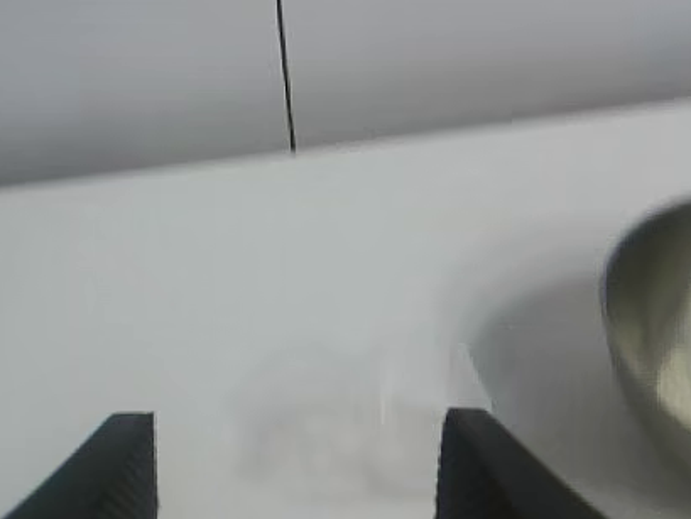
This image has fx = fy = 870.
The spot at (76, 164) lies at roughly 769 mm from the camera.
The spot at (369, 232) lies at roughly 603 mm from the camera.
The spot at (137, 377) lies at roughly 531 mm from the camera.
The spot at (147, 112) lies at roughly 743 mm from the camera.
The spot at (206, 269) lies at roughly 589 mm from the camera.
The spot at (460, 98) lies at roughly 794 mm from the camera.
